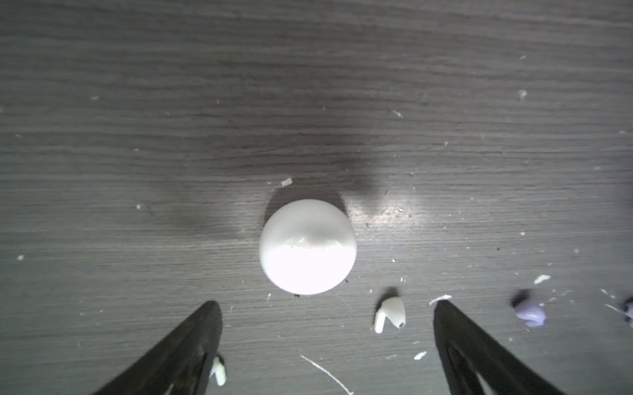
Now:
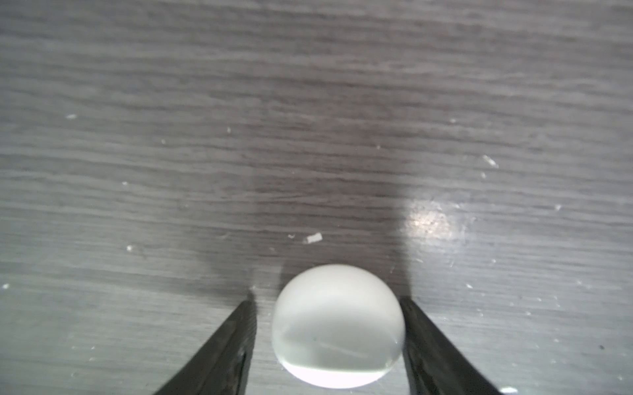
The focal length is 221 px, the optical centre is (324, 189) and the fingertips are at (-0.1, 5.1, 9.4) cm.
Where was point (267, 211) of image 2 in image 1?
[249, 164]
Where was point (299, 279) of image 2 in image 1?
[279, 212]
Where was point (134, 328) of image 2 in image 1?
[141, 284]
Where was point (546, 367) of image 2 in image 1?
[466, 272]
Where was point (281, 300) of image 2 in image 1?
[265, 229]
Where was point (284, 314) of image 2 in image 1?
[269, 239]
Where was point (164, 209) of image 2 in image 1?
[168, 169]
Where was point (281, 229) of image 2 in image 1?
[261, 177]
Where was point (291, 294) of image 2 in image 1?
[273, 221]
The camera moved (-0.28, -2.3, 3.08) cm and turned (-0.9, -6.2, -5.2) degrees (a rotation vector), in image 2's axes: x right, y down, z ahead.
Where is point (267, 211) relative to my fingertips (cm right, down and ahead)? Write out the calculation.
Same point in image 1: (249, 164)
Lens distortion: small
Corrected for the turn = (249, 164) rotated by (0.9, 6.2, 5.2) degrees = (277, 156)
Disparity in y = 156 − 211 = -55 px
Pixels from centre = 156 − 189 = -33 px
Depth = (focal length × move down − pixels from centre × move ahead) / disparity = (221 × (-2.3) − (-33) × 3.08) / (-55) = (-508.3 − (-101.64)) / (-55) = -406.66 / (-55) = 7.4 cm
Right of the camera = (x − centre x) × depth / focal length = (267 − 324) × 7.4 / 221 = -1.9 cm
Down from the camera = (y − centre y) × depth / focal length = (211 − 189) × 7.4 / 221 = 0.7 cm
Offset = (right, down, depth) − fingertips = (-1.9, 0.7, 7.4) − (-0.1, 5.1, 9.4) = (-1.8, -4.4, -2.0) cm
If I closed now, would that point be between the fingertips? no
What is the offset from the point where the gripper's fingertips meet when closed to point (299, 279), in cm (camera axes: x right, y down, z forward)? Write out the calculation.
Same point in image 1: (279, 212)
Lens distortion: small
Corrected for the turn = (279, 212) rotated by (0.9, 6.2, 5.2) degrees = (302, 205)
Disparity in y = 205 − 279 = -74 px
Pixels from centre = 205 − 189 = 16 px
Depth = (focal length × move down − pixels from centre × move ahead) / disparity = (221 × (-2.3) − 16 × 3.08) / (-74) = (-508.3 − 49.28) / (-74) = -557.58 / (-74) = 7.5 cm
Right of the camera ≈ -0.8 cm
Down from the camera ≈ 2.9 cm
Offset = (right, down, depth) − fingertips = (-0.8, 2.9, 7.5) − (-0.1, 5.1, 9.4) = (-0.7, -2.2, -1.9) cm
If I closed now, would that point be between the fingertips? no
